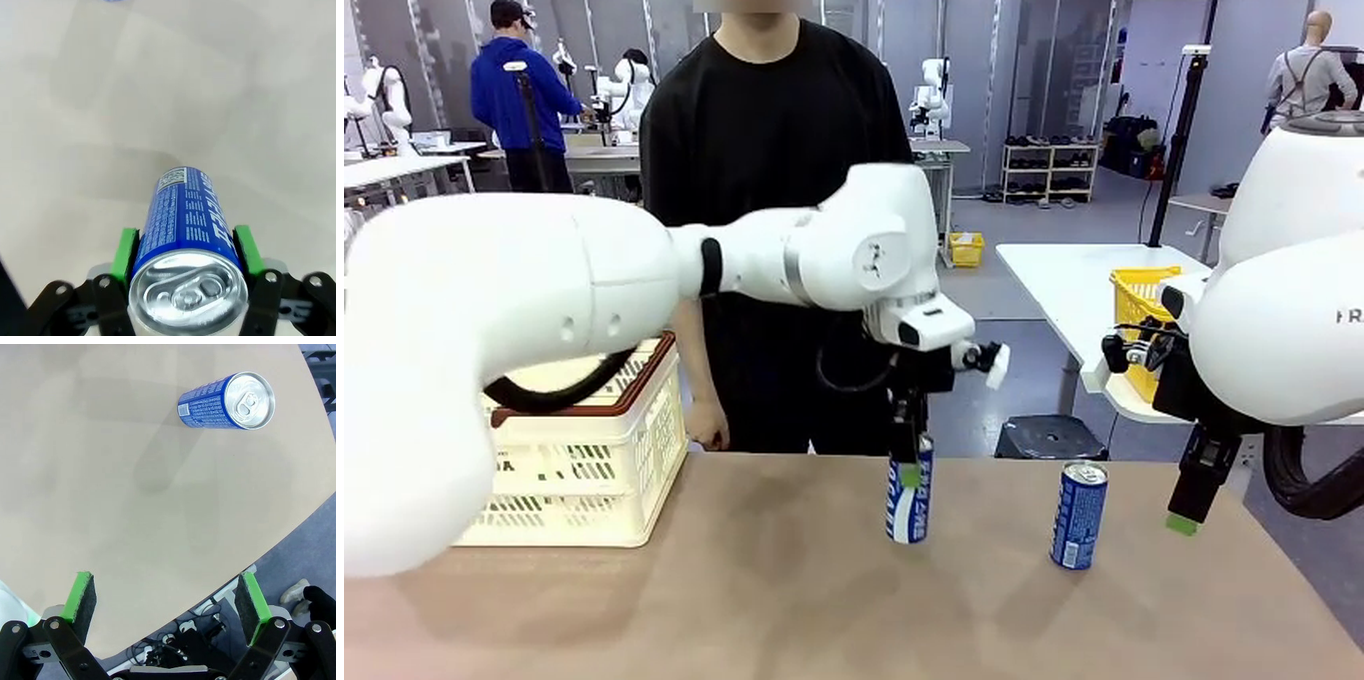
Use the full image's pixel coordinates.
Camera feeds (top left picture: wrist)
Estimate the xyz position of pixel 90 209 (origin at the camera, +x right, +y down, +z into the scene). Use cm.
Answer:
(-8.1, 4.3, 28.6)

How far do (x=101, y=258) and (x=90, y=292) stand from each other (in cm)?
21.1

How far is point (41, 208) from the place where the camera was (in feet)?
0.936

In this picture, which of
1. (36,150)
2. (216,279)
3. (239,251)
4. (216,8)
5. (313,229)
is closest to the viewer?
(216,279)

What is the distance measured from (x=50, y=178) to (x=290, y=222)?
0.260 meters

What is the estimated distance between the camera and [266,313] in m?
0.080

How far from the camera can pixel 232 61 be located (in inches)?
9.71

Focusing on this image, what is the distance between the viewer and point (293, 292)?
9.5 centimetres

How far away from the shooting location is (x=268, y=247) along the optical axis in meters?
0.301

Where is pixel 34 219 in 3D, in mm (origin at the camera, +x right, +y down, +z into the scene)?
(-147, 57, 289)

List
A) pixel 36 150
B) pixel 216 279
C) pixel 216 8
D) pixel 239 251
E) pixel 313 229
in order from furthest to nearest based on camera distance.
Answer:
1. pixel 313 229
2. pixel 36 150
3. pixel 216 8
4. pixel 239 251
5. pixel 216 279

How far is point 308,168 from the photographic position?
27.6 centimetres

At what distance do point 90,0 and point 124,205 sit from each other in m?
0.203

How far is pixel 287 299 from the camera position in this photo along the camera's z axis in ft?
0.306

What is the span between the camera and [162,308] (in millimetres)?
110

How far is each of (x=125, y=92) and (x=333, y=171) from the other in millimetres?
235

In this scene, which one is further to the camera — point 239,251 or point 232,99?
point 232,99

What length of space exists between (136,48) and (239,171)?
153 millimetres

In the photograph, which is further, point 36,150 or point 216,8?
point 36,150

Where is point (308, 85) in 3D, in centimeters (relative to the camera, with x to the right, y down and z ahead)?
(13.9, -8.2, 25.2)

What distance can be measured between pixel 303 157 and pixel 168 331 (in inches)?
9.01

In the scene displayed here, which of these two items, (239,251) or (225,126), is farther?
(225,126)

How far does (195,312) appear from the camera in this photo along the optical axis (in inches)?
4.34
